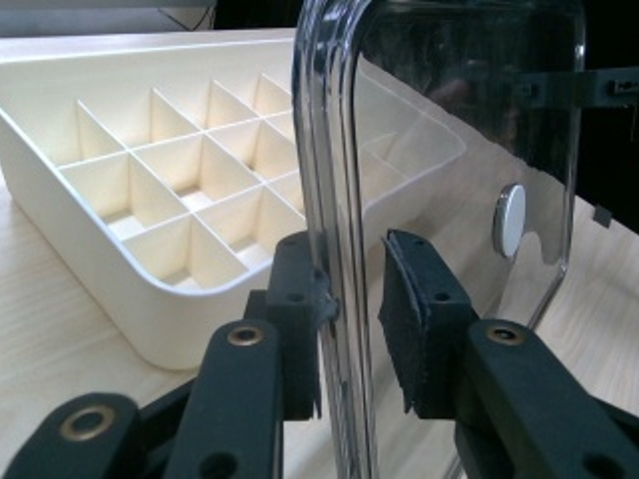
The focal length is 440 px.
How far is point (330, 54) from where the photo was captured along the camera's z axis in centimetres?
8.0

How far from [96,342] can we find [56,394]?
0.031m

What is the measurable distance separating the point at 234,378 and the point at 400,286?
43 mm

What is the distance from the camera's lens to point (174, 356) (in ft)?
0.692

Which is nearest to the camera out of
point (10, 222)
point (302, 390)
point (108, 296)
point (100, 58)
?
point (302, 390)

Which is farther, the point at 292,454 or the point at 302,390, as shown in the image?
the point at 292,454

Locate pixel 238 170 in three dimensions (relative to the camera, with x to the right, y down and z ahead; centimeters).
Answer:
(-5.5, -4.7, 29.2)

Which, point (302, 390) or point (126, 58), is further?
point (126, 58)

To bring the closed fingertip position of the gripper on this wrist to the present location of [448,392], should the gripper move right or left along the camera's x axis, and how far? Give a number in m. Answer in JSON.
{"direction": "right", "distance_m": 0.017}

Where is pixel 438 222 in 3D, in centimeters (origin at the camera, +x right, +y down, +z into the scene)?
(5.3, -0.8, 19.5)

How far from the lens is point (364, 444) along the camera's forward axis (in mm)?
97

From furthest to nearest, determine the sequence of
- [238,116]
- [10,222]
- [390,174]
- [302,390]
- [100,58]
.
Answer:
[238,116] → [100,58] → [10,222] → [390,174] → [302,390]

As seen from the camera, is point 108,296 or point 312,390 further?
point 108,296

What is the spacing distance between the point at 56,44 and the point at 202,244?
1.081ft

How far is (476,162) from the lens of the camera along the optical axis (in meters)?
0.223

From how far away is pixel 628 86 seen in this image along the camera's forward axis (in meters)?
0.284

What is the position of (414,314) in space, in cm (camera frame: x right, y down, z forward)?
(1.8, 1.4, 8.2)

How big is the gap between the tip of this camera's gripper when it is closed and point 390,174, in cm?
5.9

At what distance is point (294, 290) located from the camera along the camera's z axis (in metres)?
0.082

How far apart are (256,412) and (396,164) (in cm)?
12.5

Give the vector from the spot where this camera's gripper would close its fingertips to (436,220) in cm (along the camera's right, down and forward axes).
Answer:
(4.5, -1.6, 8.0)

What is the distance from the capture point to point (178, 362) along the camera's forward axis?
21.6 cm

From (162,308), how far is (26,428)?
0.277ft

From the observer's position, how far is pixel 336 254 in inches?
3.51

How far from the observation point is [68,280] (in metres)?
0.243

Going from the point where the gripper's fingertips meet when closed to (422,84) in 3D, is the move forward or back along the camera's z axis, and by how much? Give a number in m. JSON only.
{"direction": "forward", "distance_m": 0.060}

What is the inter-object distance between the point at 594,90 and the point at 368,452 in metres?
0.292
